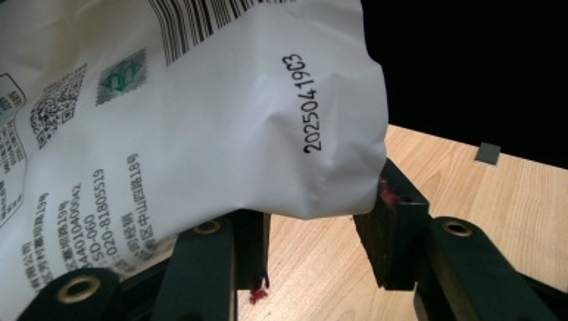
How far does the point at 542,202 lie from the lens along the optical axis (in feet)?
0.963

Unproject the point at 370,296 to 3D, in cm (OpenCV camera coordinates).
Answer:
(5.8, 9.1, 21.4)

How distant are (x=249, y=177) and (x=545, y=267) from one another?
0.269 metres

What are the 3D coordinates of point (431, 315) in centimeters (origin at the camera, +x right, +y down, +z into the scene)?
(3.2, 3.4, 7.0)

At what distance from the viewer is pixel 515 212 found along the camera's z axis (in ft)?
0.928

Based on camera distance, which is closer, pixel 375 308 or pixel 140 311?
pixel 140 311

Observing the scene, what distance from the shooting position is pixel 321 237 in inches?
10.25

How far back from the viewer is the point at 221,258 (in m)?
0.062

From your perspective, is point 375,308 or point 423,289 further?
point 375,308

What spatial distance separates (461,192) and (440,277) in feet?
0.919

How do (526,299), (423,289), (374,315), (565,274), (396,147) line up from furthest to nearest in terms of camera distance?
(396,147) → (565,274) → (374,315) → (423,289) → (526,299)

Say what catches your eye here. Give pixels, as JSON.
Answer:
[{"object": "pouch", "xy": [190, 108]}]

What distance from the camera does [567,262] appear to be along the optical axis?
0.780 feet

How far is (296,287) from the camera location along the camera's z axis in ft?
0.725

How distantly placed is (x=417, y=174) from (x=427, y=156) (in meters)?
0.041

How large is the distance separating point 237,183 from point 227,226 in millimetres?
12

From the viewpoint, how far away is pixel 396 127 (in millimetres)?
421

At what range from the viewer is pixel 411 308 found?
20.7 centimetres
